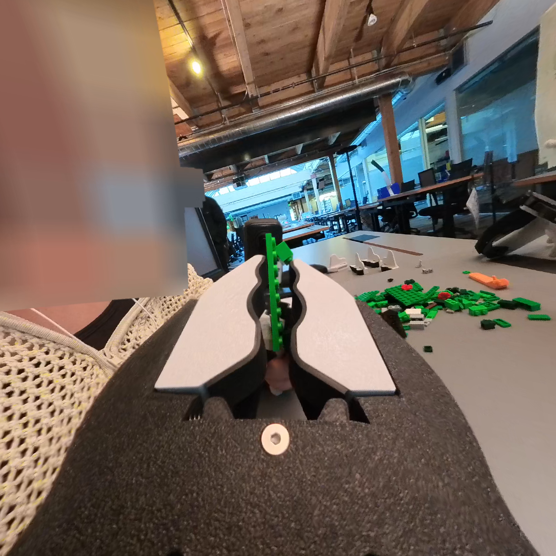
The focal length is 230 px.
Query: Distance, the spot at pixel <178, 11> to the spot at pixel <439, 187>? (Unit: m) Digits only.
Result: 3.576
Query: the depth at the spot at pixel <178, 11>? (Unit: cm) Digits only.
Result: 263.5
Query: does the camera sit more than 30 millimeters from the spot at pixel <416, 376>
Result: yes
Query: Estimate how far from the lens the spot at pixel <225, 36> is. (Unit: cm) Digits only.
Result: 310.6
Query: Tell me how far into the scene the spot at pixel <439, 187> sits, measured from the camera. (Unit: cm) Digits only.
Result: 270.6
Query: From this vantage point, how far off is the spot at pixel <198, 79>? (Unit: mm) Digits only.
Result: 3743
